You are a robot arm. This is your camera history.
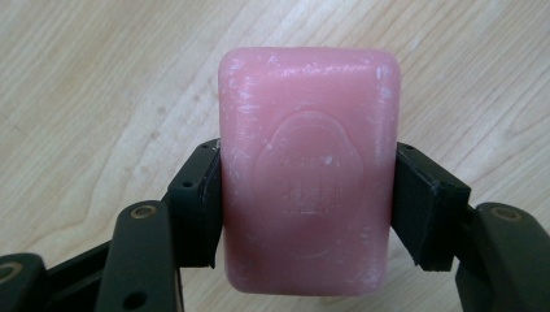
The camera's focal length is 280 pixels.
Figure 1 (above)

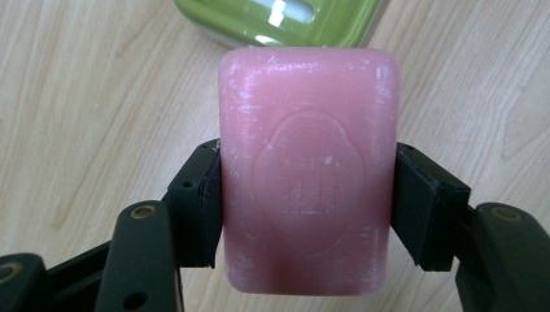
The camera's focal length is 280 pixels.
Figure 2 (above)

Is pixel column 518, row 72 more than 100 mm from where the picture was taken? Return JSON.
{"estimate": true}
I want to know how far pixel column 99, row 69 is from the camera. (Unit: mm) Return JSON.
{"estimate_mm": 166}
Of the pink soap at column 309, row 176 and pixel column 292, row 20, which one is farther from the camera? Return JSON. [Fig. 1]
{"estimate": "pixel column 292, row 20"}
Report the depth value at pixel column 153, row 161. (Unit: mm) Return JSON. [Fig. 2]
{"estimate_mm": 170}
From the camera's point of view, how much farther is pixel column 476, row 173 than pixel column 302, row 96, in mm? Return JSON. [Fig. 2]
{"estimate_mm": 82}
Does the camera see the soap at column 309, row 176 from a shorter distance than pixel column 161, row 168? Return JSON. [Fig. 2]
{"estimate": true}
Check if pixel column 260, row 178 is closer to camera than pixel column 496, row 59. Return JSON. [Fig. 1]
{"estimate": true}
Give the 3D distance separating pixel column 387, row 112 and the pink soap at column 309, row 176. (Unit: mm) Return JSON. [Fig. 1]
{"estimate_mm": 27}
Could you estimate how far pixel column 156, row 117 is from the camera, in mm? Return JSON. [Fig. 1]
{"estimate_mm": 132}
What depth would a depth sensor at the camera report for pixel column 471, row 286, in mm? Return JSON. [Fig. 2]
{"estimate_mm": 66}
